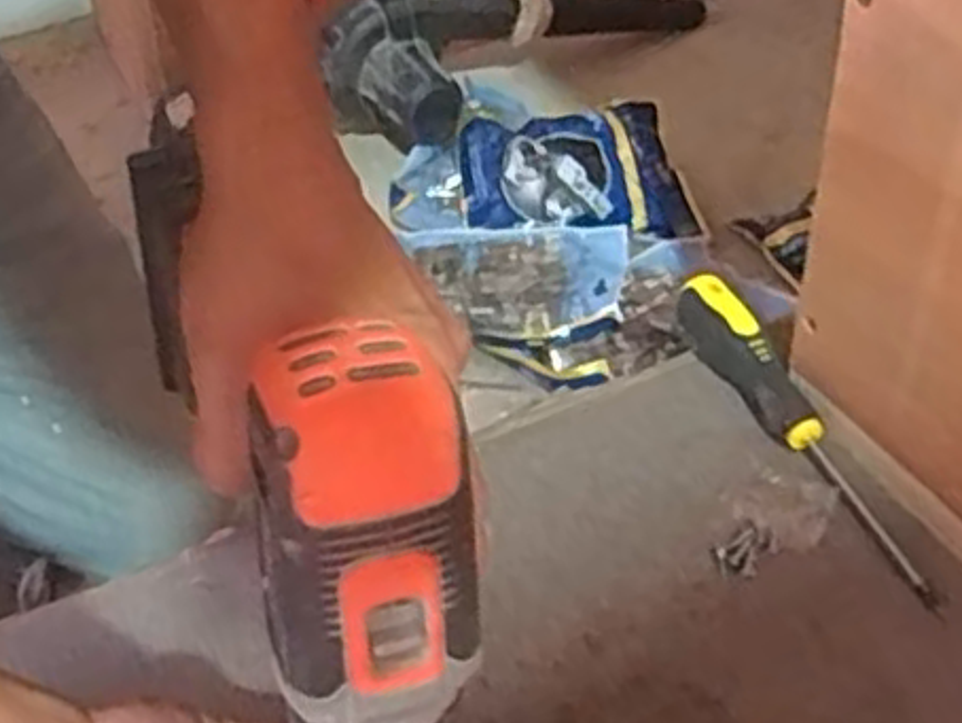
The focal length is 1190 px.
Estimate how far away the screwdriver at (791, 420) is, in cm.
58.6
